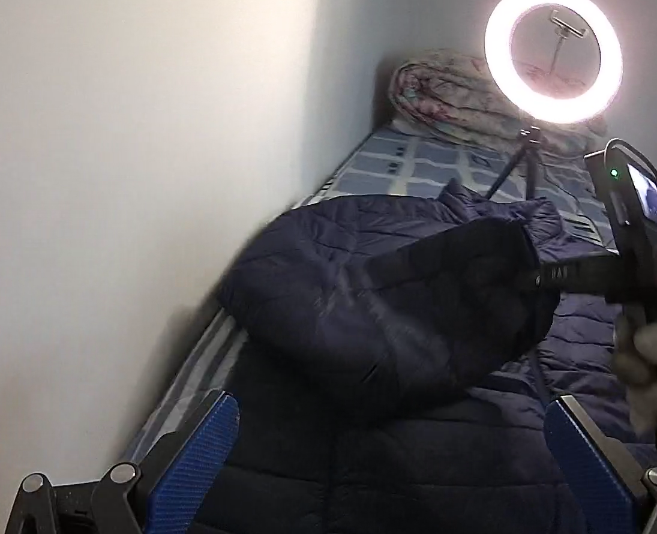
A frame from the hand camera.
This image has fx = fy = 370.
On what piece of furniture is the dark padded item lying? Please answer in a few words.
On a bed
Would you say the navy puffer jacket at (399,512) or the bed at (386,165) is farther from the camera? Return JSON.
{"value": "bed"}
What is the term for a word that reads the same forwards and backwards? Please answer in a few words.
A palindrome
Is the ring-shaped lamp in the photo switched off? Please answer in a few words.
No, it is lit.
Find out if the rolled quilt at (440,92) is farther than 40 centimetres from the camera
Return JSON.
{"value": true}
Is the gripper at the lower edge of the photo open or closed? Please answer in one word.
Open
